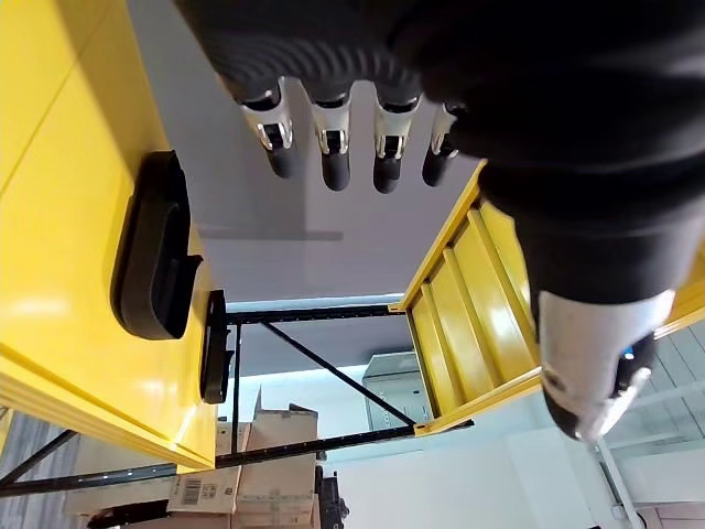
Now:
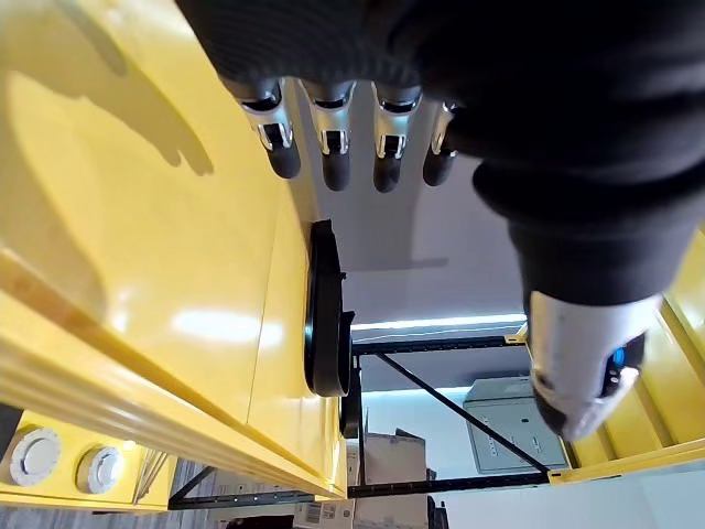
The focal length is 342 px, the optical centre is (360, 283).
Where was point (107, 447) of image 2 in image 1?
out of view
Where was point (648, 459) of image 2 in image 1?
[486, 399]
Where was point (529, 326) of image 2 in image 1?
on the gripper
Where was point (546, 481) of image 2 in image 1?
[412, 433]
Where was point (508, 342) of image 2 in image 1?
[391, 311]
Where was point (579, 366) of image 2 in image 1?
on the gripper
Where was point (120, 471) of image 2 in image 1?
out of view
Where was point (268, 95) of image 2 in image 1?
on the gripper
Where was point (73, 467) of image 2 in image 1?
out of view
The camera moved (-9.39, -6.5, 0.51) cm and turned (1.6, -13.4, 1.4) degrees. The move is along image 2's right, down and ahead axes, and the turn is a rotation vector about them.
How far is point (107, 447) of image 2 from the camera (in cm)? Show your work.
Same point in image 1: out of view, so can't triangulate
Estimated depth ≈ 65.6 cm
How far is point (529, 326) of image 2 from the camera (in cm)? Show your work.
Same point in image 1: it moves with the camera, so can't triangulate
Estimated depth ≈ 7.5 cm
